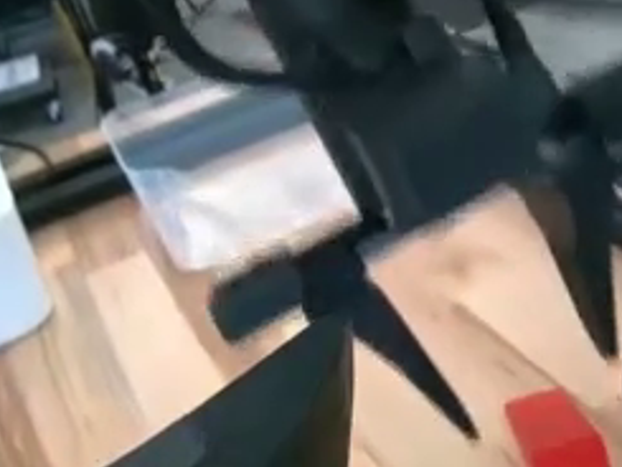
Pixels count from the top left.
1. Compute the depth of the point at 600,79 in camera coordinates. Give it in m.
Somewhere near 0.288m.
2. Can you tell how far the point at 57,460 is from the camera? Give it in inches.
Looks like 17.1in.
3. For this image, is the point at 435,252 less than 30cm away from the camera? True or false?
false
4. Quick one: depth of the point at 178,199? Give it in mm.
About 544mm from the camera.
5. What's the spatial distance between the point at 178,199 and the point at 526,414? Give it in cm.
The distance is about 27.8cm.
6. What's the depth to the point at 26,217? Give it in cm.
Maybe 67.2cm.
